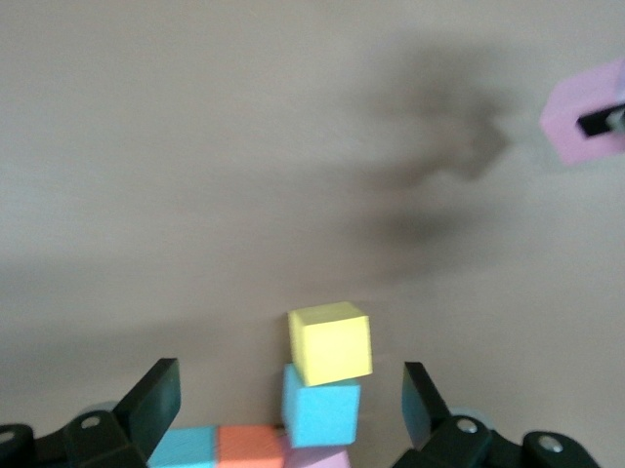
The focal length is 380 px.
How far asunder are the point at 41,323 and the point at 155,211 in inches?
5.75

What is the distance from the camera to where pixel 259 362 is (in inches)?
15.87

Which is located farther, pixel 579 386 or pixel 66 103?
pixel 579 386

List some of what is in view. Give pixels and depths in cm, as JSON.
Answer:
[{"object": "yellow cube", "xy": [331, 343], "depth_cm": 34.0}, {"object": "light blue cube", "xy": [319, 410], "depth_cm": 36.0}, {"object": "orange cube", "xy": [248, 446], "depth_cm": 36.7}]

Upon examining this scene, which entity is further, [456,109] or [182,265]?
[456,109]

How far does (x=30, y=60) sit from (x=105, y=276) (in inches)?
7.87

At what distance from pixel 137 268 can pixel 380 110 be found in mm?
300

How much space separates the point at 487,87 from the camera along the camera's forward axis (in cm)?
44.4

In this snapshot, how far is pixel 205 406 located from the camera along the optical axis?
393 mm

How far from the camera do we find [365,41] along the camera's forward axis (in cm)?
40.2

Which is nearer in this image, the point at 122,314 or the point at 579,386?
the point at 122,314

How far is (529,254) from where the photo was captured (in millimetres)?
480

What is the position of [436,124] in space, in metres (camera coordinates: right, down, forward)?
(0.138, -0.130, 0.431)

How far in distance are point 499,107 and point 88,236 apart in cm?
47.1

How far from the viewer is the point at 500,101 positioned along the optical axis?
1.477 feet

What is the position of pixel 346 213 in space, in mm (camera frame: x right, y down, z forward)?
(33, -27, 413)

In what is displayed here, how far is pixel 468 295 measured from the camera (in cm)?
46.2

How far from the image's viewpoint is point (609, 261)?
0.516 m
